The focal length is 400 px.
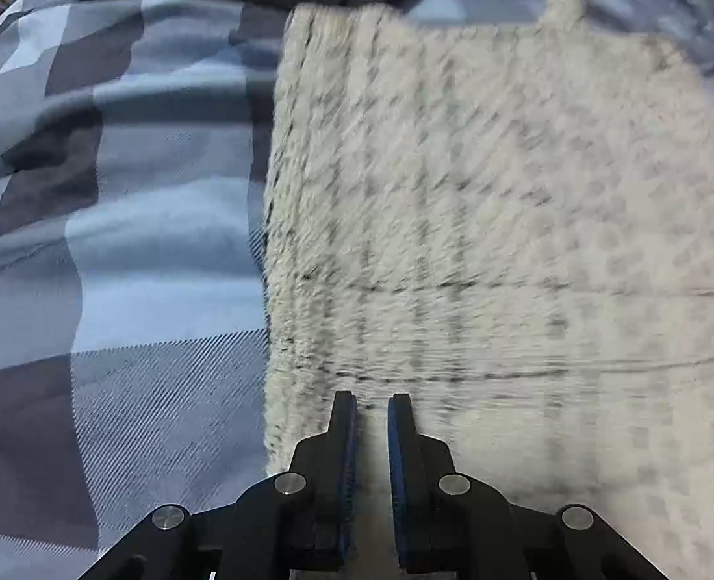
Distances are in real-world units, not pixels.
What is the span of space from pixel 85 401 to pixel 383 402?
103 millimetres

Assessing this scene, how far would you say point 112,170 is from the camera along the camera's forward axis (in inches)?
5.67

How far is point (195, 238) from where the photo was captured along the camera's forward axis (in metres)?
0.132

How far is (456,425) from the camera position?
0.121 meters

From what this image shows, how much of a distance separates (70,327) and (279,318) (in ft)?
0.264

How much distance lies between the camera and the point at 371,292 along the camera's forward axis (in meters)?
0.136

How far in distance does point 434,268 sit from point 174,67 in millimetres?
173

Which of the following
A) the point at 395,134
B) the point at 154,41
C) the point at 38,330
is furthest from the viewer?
the point at 154,41

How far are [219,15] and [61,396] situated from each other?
214 mm

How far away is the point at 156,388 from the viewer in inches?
4.62

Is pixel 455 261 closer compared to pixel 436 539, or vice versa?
pixel 436 539

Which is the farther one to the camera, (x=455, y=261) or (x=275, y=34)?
(x=275, y=34)

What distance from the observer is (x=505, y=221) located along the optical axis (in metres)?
0.143

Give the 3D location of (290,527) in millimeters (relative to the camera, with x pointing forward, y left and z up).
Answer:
(71, 14, -49)

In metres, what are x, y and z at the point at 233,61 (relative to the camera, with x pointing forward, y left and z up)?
(0.172, 0.063, 0.116)

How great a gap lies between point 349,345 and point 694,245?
0.543ft

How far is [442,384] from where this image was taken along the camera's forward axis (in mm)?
126

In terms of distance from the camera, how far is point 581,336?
12.9 centimetres

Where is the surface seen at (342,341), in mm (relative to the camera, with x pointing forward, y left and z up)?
(132, 5, -17)

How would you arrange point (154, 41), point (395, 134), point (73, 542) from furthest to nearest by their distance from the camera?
point (154, 41), point (395, 134), point (73, 542)

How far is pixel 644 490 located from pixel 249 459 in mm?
143

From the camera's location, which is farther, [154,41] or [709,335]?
[154,41]

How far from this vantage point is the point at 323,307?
13.5cm
